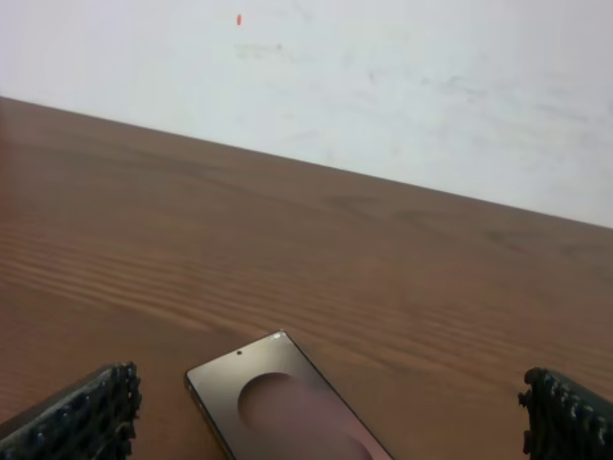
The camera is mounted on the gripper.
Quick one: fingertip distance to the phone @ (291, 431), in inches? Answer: 7.2 inches
